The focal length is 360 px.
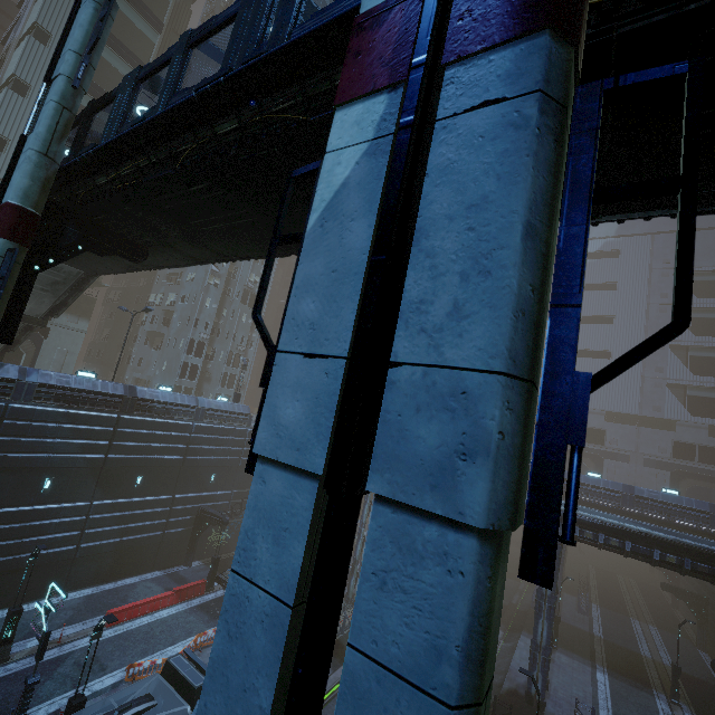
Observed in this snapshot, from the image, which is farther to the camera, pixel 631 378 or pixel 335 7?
pixel 631 378

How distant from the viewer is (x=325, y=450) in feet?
8.71

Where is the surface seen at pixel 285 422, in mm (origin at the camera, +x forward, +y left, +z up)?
(2924, 589, -535)

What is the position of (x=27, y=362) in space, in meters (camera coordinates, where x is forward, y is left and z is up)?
(35.97, 33.21, -0.51)

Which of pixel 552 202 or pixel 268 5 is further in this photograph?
pixel 268 5

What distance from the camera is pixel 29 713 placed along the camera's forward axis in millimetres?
15461

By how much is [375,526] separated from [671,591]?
2037 inches

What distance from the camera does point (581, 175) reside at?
248 cm

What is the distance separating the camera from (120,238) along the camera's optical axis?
1355cm

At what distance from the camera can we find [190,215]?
36.1 ft

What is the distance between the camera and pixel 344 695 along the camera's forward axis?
86.8 inches

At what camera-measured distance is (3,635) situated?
17.8 meters

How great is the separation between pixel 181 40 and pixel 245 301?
43.1 meters

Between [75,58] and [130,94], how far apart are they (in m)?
2.60

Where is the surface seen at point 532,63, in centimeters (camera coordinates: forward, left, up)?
(255, -125, 210)

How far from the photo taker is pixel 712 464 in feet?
162

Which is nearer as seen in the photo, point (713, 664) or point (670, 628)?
point (713, 664)

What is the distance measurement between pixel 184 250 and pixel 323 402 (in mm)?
13879

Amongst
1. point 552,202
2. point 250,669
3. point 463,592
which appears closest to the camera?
point 463,592

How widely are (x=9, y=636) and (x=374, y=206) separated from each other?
2780cm

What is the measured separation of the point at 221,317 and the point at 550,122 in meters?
51.6

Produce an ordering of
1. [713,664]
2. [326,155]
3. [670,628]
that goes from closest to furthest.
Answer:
[326,155] < [713,664] < [670,628]

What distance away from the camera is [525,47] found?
2.61 meters
